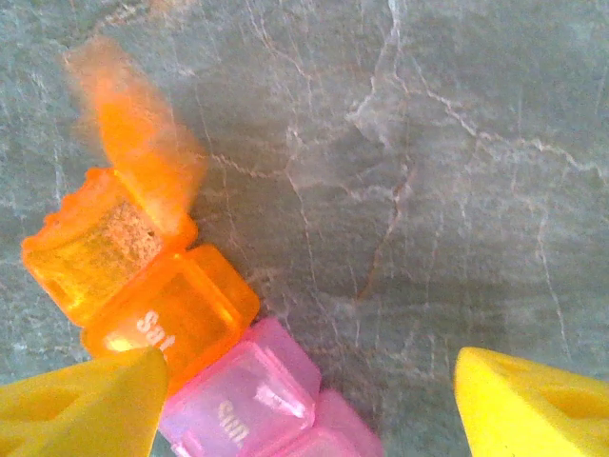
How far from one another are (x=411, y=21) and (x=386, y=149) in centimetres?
3.3

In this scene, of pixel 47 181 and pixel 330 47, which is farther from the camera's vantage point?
pixel 47 181

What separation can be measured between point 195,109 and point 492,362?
10.1 centimetres

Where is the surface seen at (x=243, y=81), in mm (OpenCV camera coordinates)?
(-19, -41, 105)

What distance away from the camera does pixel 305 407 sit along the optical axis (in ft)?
0.31

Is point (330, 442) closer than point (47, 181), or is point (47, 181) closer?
point (330, 442)

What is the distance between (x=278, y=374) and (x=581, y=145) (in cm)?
9.7

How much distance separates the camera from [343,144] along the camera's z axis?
4.07 inches

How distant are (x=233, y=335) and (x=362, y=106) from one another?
0.227ft

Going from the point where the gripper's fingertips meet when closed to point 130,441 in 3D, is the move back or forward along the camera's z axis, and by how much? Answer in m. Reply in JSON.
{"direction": "back", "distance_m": 0.017}

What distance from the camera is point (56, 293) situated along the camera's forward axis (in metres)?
0.10

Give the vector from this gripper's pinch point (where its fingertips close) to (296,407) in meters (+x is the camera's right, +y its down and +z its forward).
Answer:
(-0.003, 0.011, 0.000)

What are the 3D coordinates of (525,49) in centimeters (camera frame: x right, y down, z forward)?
(5.5, -4.4, 9.2)

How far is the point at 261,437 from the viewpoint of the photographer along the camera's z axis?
96 millimetres

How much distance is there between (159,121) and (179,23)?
1.11 inches

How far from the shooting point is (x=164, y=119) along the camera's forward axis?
11.1cm

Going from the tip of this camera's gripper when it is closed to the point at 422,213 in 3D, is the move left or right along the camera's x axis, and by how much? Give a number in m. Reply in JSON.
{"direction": "right", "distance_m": 0.031}

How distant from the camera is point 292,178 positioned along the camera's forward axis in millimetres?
107

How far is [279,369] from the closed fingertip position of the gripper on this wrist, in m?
0.008

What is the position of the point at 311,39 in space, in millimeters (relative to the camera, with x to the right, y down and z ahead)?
(1, -50, 100)

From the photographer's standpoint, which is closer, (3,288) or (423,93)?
(423,93)

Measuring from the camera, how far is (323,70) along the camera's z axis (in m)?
0.10

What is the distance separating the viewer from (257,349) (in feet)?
0.31

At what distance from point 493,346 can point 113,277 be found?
0.11 m

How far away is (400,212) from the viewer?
0.10 m
